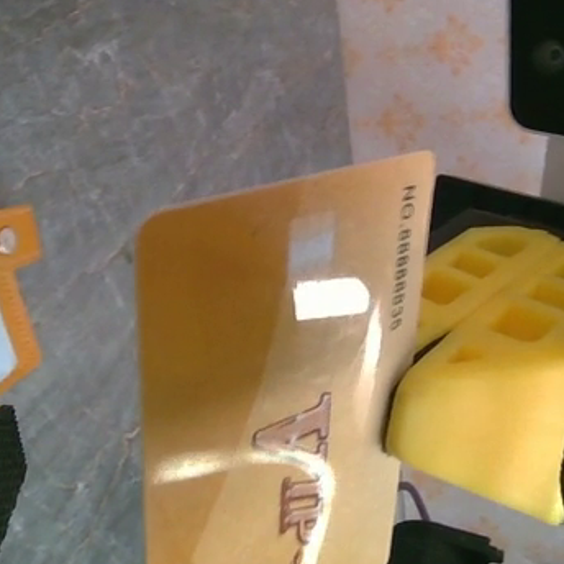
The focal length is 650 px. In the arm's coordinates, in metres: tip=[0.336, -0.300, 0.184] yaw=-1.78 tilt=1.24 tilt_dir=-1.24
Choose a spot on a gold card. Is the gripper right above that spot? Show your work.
Gold card: pixel (259, 376)
Where the gripper would land: (292, 435)
Gap right in the image ≈ -0.008 m
Gap up in the image ≈ 0.010 m
Image right, in the arm's axes = (cos(yaw), sin(yaw)) = (cos(-1.78), sin(-1.78)) = (-0.208, -0.978)
Image up, in the arm's axes = (-sin(yaw), cos(yaw)) = (0.978, -0.208)
Move = gap right × image right + gap up × image up = -0.008 × (-0.208, -0.978) + 0.010 × (0.978, -0.208) = (0.011, 0.006) m
New position = tip + move = (0.336, -0.300) + (0.011, 0.006) = (0.347, -0.294) m
Length of the move = √(0.011² + 0.006²) = 0.013 m
Lined up (within 0.02 m)? 0.013 < 0.02, so yes
